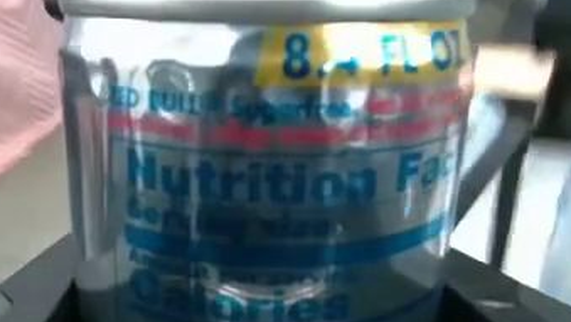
Operator: Need depth of the spot at (310, 199) from the camera.
Robot: 0.062m
Operator: Not the pixel distance, the real one: how far is the spot at (142, 0) from the can near (272, 209)?
Robot: 0.027m
Operator: I'd like the distance from the camera to the can near (272, 209).
Robot: 0.061m
Operator: Tell me how far into the scene the spot at (96, 260) sits, measured from the camera.
Robot: 0.067m
Operator: Where along the depth axis is the spot at (128, 230), counting from the camera?
Robot: 0.063m
Operator: How far apart, point to point, are the spot at (42, 265) and the spot at (128, 230)?
Robot: 0.024m
Operator: Say the depth of the spot at (42, 265).
Robot: 0.077m
Operator: How far are the spot at (149, 48) and the spot at (96, 260) from each other?
Robot: 0.028m
